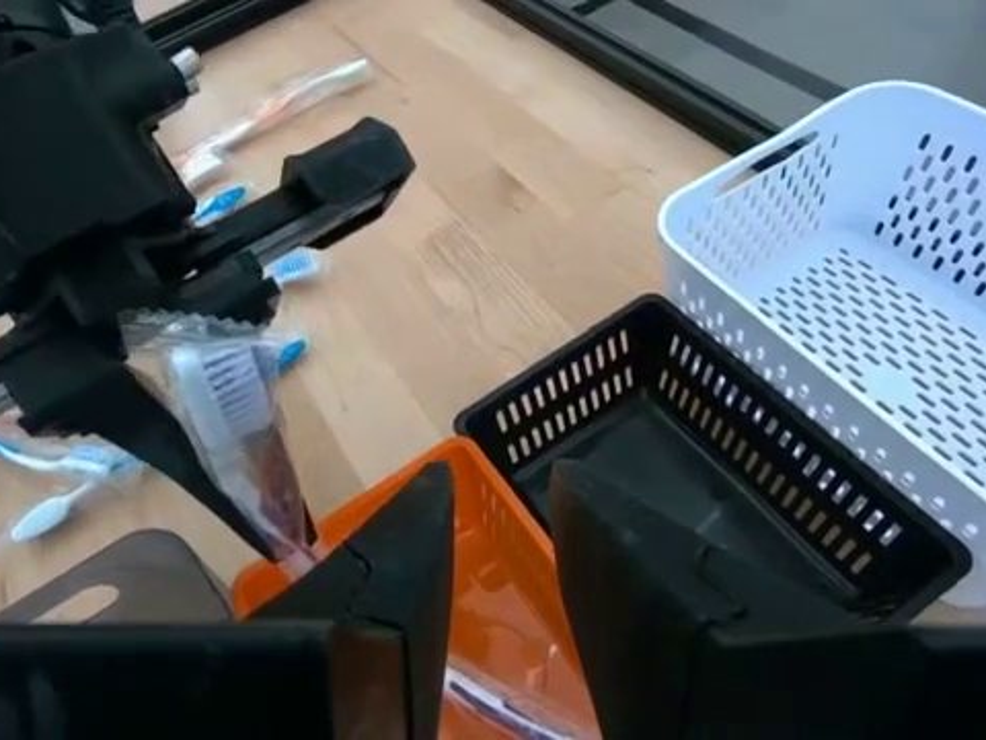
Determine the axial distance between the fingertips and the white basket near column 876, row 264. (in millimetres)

about 243 millimetres

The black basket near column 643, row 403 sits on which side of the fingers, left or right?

right

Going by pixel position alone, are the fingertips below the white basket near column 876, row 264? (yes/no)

yes

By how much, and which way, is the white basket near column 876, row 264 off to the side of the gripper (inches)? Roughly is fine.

9 inches right

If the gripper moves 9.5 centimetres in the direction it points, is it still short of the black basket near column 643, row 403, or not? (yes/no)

yes

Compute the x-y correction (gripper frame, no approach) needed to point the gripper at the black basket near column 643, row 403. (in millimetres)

92 millimetres right and 73 millimetres down

